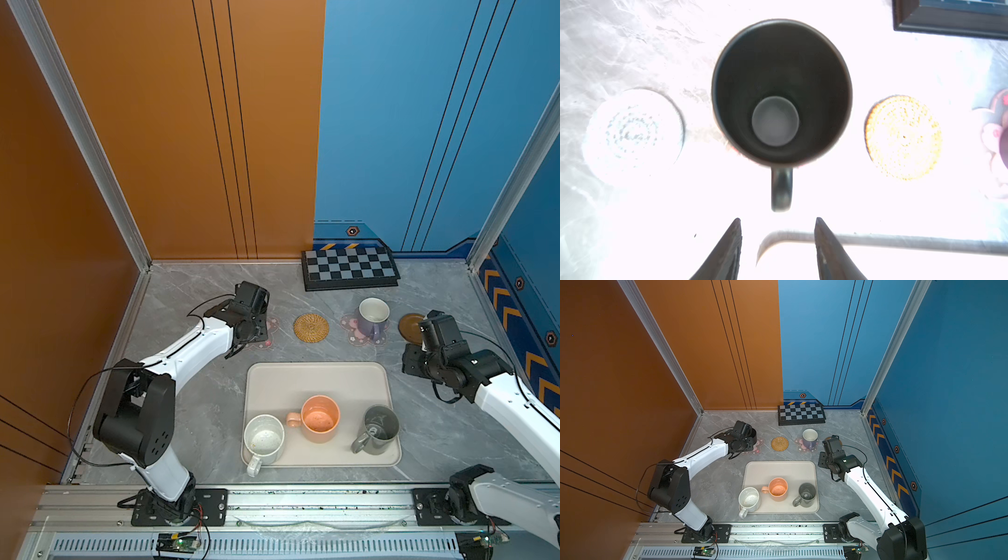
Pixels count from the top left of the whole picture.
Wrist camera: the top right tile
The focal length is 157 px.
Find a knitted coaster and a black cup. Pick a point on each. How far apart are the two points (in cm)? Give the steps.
Knitted coaster: at (632, 135), depth: about 18.2 cm
Black cup: at (780, 92), depth: about 18.2 cm
Offset in the image plane: about 17.8 cm
Depth offset = 18.2 - 18.2 = 0.0 cm
Distance = sqrt(offset in the image plane^2 + depth offset^2) = sqrt(17.8^2 + 0.0^2) = 17.8 cm
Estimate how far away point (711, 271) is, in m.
0.060
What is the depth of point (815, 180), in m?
0.197
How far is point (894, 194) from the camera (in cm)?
20.3
